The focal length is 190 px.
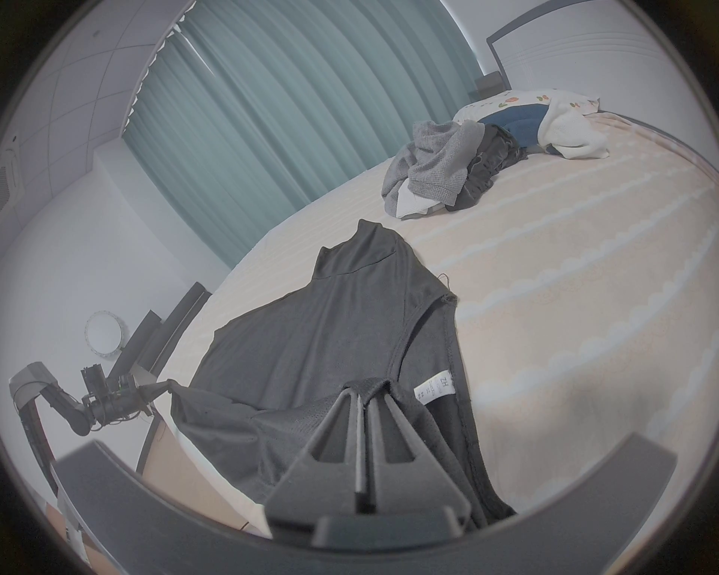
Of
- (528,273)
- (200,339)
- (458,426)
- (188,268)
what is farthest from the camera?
(188,268)

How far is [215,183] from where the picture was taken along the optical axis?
1.540 metres

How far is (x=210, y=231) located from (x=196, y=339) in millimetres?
2023

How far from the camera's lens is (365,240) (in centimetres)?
33.4

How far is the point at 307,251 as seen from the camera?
0.524 metres

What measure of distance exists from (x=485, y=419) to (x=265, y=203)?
2065 mm

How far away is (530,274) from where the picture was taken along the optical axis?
0.147m

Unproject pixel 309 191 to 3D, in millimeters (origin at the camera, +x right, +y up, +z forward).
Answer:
(-436, 833, 1558)

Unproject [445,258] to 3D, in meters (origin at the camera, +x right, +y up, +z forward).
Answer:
(0.106, 0.035, 0.225)

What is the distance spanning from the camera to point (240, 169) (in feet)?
4.730

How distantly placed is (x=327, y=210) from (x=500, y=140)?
2.182 feet

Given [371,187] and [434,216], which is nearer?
[434,216]

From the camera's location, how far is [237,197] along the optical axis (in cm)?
164.3

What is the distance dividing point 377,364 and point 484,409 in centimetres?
9.8

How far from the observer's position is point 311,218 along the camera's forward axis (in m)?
0.855

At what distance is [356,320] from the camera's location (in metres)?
0.227

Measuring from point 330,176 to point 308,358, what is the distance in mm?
1586

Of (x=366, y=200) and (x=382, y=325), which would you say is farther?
(x=366, y=200)

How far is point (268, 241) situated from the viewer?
3.697ft

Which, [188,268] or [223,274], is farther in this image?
[223,274]

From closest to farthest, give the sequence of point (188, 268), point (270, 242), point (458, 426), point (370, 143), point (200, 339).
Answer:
point (458, 426), point (200, 339), point (270, 242), point (370, 143), point (188, 268)

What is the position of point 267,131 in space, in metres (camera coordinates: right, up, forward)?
(-0.735, 1.256, 1.210)

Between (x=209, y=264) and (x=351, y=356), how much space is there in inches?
109.81
